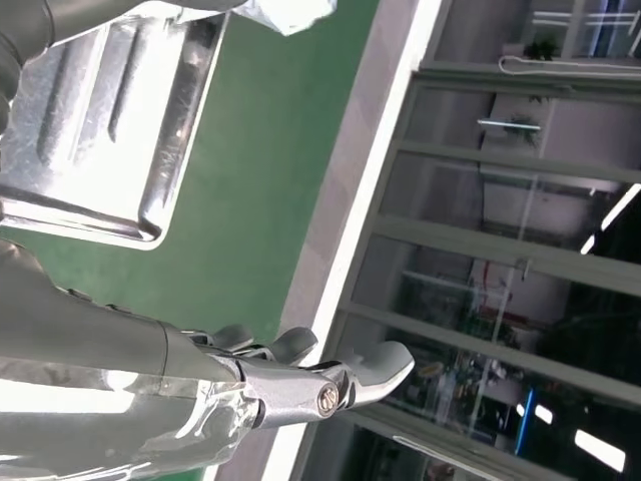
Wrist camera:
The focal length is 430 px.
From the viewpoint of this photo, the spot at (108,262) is 38.8 cm away.
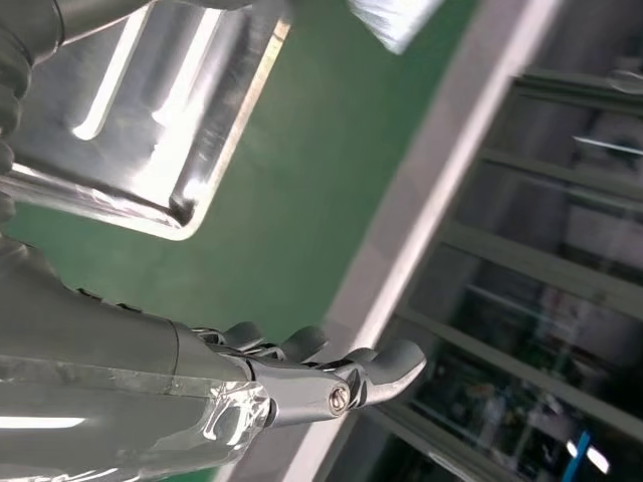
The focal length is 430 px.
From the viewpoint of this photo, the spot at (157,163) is 26.3 cm away.
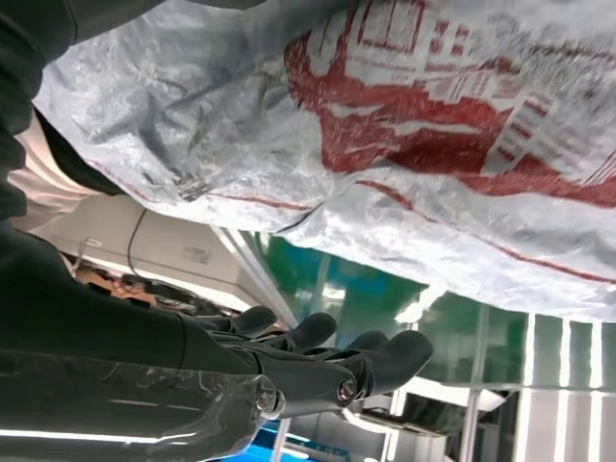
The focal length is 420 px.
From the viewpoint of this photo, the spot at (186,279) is 105.1 cm away.
